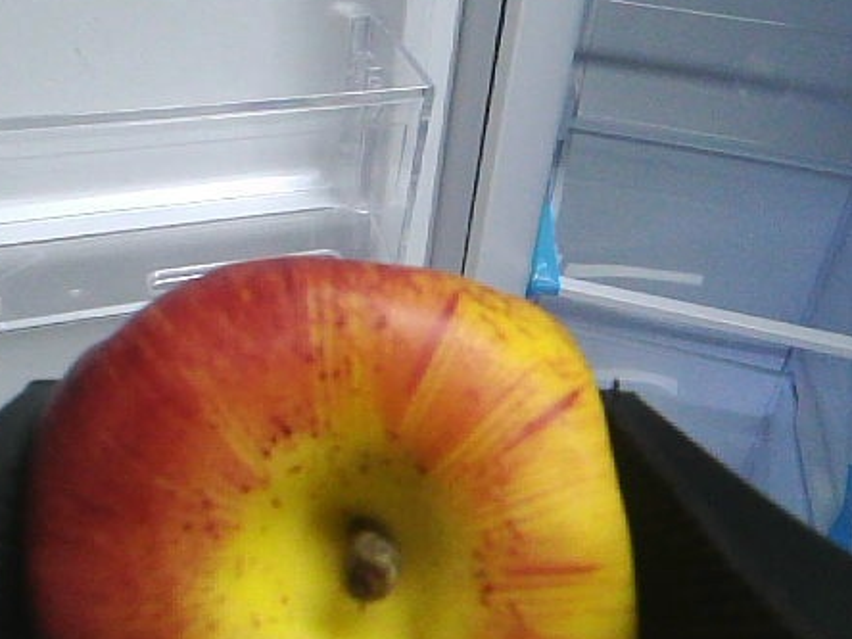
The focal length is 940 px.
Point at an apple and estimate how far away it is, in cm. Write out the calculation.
Pixel: (325, 486)
Opposite edges: (31, 482), (616, 482)
Apparent size = 616 − 31 = 585 px
Real size ≈ 5.8 cm
Depth = focal length × real size / apparent size = 940 × 5.8 / 585 = 9.3 cm
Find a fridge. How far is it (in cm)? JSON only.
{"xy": [346, 22], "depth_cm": 43.4}
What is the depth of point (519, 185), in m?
0.524
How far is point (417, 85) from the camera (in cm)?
41.0
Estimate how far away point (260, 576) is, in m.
0.074
